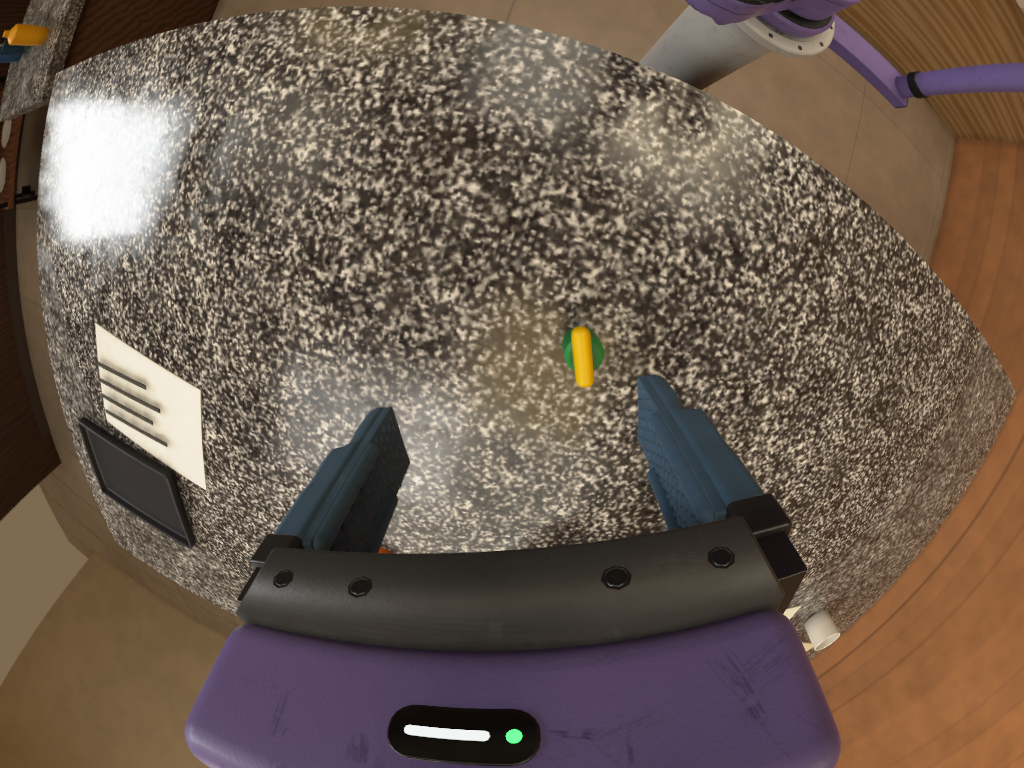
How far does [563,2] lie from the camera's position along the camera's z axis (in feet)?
2.87

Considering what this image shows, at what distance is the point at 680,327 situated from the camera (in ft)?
1.31

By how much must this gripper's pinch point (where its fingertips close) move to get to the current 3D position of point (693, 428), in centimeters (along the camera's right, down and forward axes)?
(5.0, -0.3, -4.9)

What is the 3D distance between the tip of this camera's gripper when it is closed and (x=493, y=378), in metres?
0.28

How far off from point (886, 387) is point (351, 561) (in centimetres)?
70.5

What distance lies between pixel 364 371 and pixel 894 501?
3.308 ft

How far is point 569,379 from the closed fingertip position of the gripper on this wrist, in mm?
283

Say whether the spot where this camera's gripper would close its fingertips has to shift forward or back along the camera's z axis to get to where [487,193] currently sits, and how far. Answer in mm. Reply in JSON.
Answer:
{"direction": "forward", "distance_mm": 195}

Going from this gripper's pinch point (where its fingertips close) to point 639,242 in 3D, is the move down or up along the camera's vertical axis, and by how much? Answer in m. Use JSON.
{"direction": "up", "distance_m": 0.156}

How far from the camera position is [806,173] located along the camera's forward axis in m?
0.31

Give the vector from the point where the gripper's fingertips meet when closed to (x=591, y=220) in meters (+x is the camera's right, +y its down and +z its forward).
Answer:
(0.075, -0.174, 0.203)

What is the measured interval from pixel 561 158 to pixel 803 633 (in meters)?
1.26

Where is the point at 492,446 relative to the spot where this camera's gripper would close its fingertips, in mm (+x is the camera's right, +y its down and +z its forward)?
(-25, 60, 316)

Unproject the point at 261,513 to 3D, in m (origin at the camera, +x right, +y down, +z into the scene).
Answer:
(-0.424, 0.219, 0.550)

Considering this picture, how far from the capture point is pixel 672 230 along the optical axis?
35.5 cm

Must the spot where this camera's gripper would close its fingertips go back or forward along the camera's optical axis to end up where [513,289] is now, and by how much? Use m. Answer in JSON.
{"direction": "forward", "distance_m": 0.236}

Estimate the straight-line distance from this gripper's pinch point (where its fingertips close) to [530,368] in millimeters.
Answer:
274

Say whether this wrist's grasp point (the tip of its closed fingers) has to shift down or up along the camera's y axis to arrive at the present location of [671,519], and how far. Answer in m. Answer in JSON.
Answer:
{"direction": "down", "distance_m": 0.024}

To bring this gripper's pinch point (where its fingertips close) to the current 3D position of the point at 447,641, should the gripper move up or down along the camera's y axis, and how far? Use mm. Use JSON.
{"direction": "down", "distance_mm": 22}

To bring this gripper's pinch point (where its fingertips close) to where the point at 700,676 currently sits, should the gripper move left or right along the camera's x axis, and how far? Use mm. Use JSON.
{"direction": "right", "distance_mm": 22}
